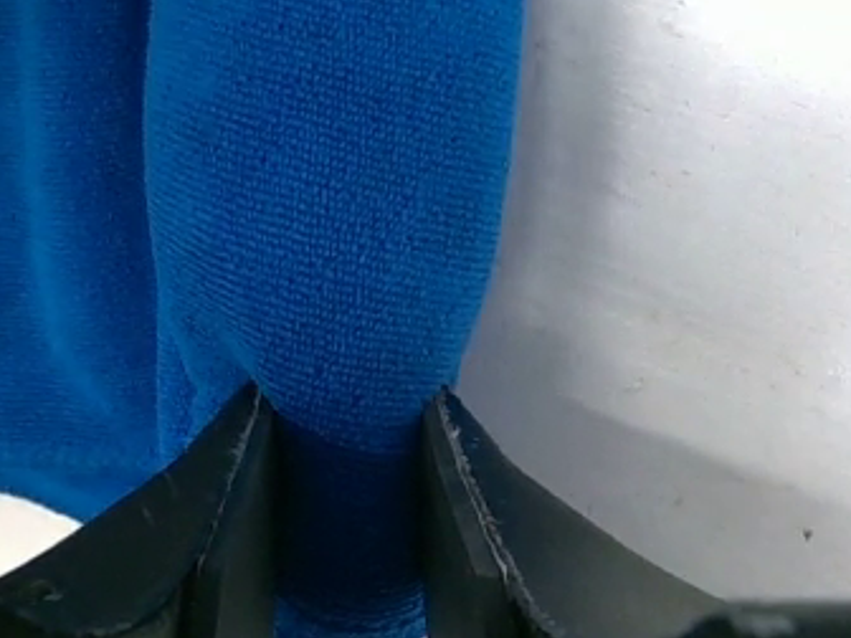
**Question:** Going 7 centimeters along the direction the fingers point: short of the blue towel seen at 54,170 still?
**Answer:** No.

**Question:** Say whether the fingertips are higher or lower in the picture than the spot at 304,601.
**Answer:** Higher.

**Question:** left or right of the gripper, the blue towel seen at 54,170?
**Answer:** Left.

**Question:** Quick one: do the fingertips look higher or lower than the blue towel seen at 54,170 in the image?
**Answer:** Lower.

